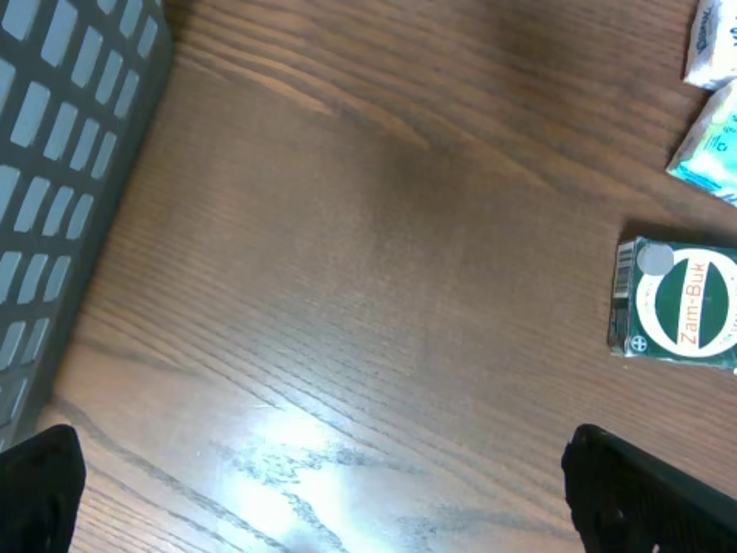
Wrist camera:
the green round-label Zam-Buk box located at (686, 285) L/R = Right
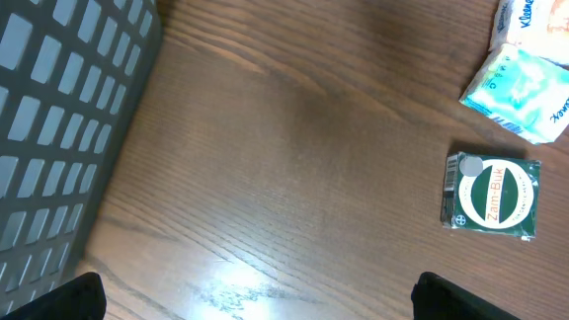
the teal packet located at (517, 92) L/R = Right
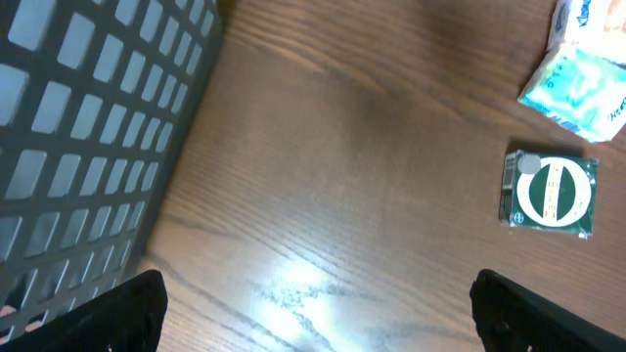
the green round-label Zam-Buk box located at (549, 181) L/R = Right
